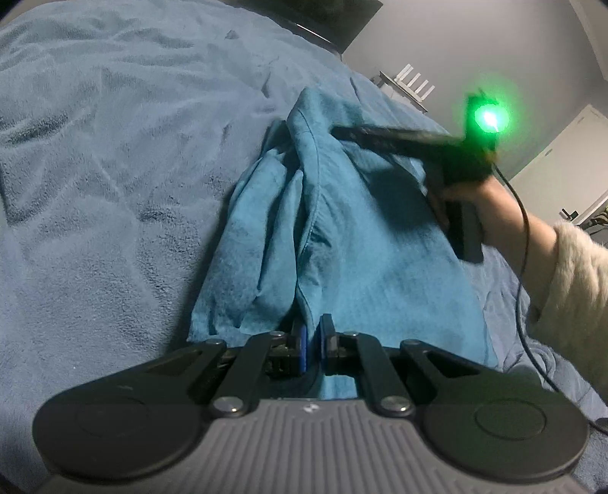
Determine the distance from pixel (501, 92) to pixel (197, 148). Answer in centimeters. 250.8
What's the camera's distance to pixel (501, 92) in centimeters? 165.7
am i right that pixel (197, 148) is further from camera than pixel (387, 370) yep
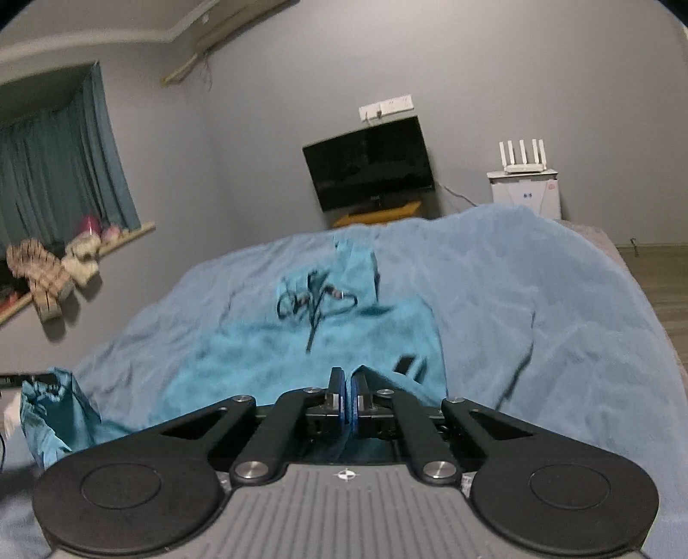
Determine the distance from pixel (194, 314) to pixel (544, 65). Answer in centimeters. 219.5
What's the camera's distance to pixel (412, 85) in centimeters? 161.7
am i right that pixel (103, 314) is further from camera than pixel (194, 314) yep
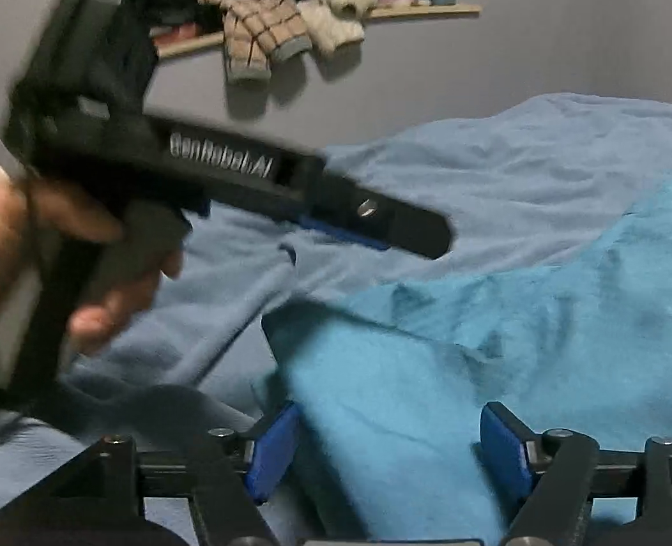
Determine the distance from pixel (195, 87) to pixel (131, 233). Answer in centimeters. 167.7
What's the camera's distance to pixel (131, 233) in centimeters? 18.6
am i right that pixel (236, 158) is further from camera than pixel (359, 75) nope
